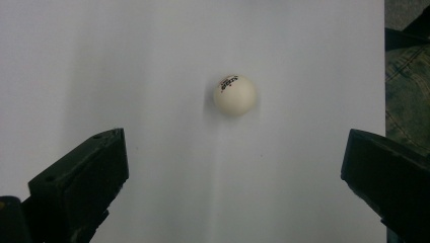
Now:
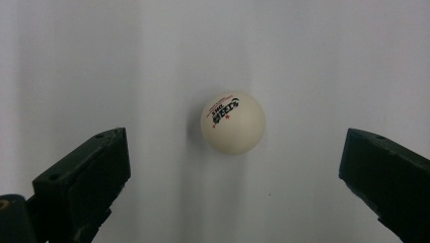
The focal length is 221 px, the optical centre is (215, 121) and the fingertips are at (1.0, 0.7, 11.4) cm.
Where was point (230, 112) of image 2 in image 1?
[232, 83]
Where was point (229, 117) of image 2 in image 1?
[231, 85]
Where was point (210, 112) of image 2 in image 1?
[220, 84]
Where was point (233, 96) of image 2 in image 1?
[235, 75]
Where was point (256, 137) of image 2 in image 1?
[249, 102]
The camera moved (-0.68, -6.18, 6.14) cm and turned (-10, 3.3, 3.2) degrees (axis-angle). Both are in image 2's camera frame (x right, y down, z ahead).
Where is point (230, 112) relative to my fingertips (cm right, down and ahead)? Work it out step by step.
Same point in image 1: (232, 83)
Lens distortion: small
Corrected for the turn = (232, 83) rotated by (10, -3.3, -3.2) degrees = (216, 41)
Disparity in y = 41 − 112 = -71 px
Pixels from centre = 41 − 121 = -80 px
Depth = (focal length × move down − pixels from centre × move ahead) / disparity = (221 × (-6.18) − (-80) × 6.14) / (-71) = (-1365.78 − (-491.2)) / (-71) = -874.58 / (-71) = 12.3 cm
Right of the camera = (x − centre x) × depth / focal length = (230 − 215) × 12.3 / 221 = 0.8 cm
Down from the camera = (y − centre y) × depth / focal length = (112 − 121) × 12.3 / 221 = -0.5 cm
From the fingertips = (right, down, depth) − fingertips = (0.8, -0.5, 12.3) − (1.0, 0.7, 11.4) = (-0.2, -1.2, 0.9) cm
Between the fingers? maybe
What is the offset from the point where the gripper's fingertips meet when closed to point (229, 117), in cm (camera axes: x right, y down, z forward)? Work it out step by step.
Same point in image 1: (231, 85)
Lens distortion: small
Corrected for the turn = (231, 85) rotated by (10, -3.3, -3.2) degrees = (215, 43)
Disparity in y = 43 − 117 = -74 px
Pixels from centre = 43 − 121 = -78 px
Depth = (focal length × move down − pixels from centre × move ahead) / disparity = (221 × (-6.18) − (-78) × 6.14) / (-74) = (-1365.78 − (-478.92)) / (-74) = -886.86 / (-74) = 12.0 cm
Right of the camera = (x − centre x) × depth / focal length = (229 − 215) × 12.0 / 221 = 0.8 cm
Down from the camera = (y − centre y) × depth / focal length = (117 − 121) × 12.0 / 221 = -0.2 cm
From the fingertips = (right, down, depth) − fingertips = (0.8, -0.2, 12.0) − (1.0, 0.7, 11.4) = (-0.2, -0.9, 0.6) cm
Between the fingers? maybe
